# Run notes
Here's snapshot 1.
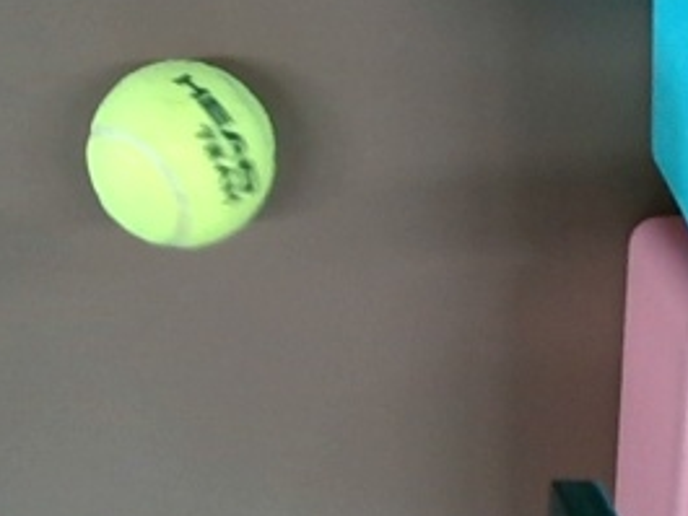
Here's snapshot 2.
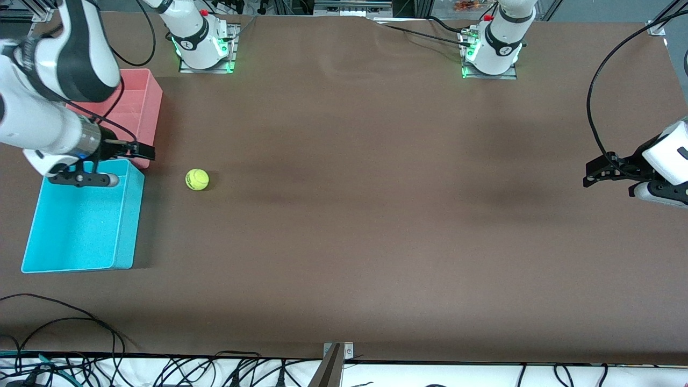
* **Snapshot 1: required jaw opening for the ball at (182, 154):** 0.065 m
